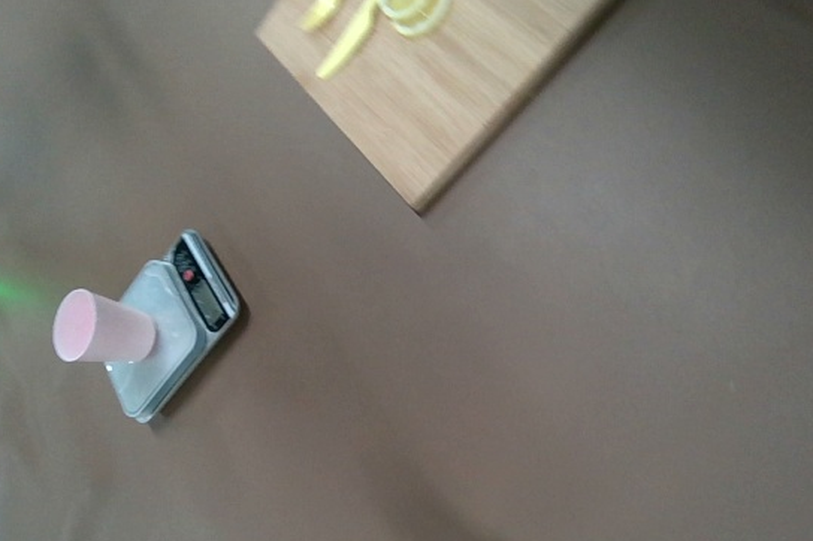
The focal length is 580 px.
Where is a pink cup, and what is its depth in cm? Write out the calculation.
Position in the image: (103, 329)
Opposite edges: (53, 324), (157, 328)
Size in pixels = √((157 − 53)² + (328 − 324)²) = 104 px
True size ≈ 10.8 cm
Depth = focal length × true size / size in pixels = 580 × 10.8 / 104 = 60.2 cm
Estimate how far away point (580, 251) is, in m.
0.446
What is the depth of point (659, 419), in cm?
40.0
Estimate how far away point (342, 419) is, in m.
0.548
